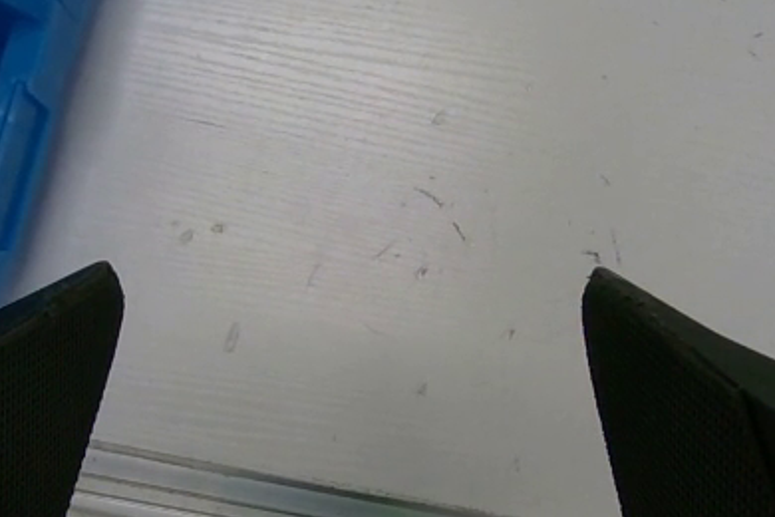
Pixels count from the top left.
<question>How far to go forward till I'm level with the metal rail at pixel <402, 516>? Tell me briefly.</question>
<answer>3.1 cm more.</answer>
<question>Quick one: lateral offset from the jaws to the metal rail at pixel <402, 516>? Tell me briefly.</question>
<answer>About 1.6 cm to the right, I think.</answer>
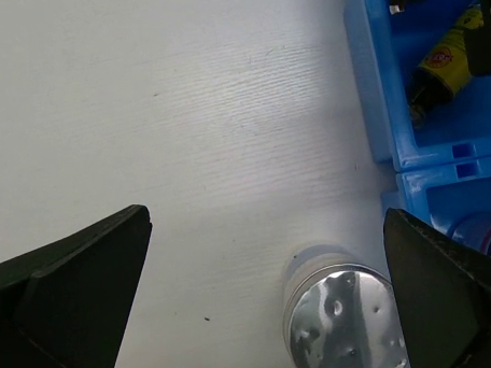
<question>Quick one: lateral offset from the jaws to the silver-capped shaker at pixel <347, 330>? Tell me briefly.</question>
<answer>About 3.4 cm to the right, I think.</answer>
